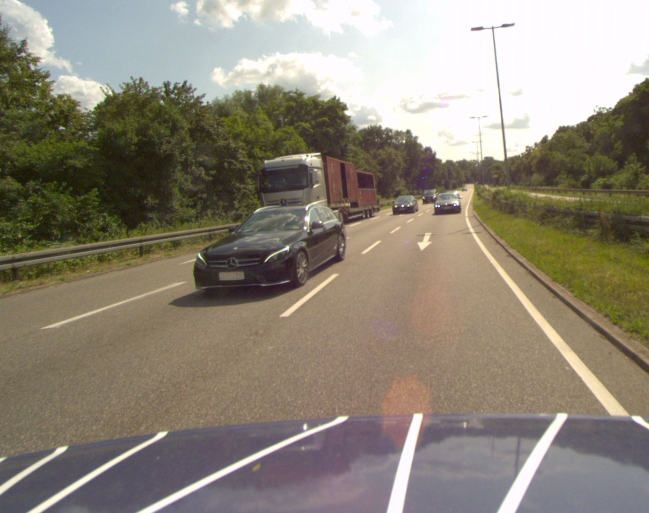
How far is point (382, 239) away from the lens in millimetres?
15988

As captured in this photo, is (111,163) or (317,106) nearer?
(111,163)

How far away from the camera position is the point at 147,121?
69.4ft

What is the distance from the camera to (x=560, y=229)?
10.9 metres

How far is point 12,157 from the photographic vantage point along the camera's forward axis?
18.2 m

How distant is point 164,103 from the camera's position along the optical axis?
23.4 meters

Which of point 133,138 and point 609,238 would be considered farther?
point 133,138

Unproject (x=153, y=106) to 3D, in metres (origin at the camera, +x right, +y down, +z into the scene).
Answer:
(-7.43, -6.91, 20.90)

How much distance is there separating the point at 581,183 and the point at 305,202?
4600 centimetres

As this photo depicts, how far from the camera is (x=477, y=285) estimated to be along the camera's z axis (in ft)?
23.9

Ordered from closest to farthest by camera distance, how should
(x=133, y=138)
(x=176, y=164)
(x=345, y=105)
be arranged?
(x=133, y=138)
(x=176, y=164)
(x=345, y=105)

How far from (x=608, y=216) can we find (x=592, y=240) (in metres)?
0.75

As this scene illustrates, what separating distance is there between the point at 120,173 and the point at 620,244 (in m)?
18.5

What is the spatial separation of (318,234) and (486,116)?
46328 millimetres

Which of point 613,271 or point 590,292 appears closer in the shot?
point 590,292

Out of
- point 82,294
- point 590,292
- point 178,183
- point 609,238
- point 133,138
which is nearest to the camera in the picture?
point 590,292

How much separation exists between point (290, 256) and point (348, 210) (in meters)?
18.3

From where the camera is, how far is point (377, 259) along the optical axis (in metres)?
11.3

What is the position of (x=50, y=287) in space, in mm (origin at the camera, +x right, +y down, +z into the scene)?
(-6132, 599, 11876)

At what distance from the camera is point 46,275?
13.1m

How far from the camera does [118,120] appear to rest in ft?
74.9

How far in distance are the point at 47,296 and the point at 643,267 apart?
12.1 meters

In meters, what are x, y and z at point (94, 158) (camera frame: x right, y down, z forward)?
(-8.59, -3.96, 18.68)
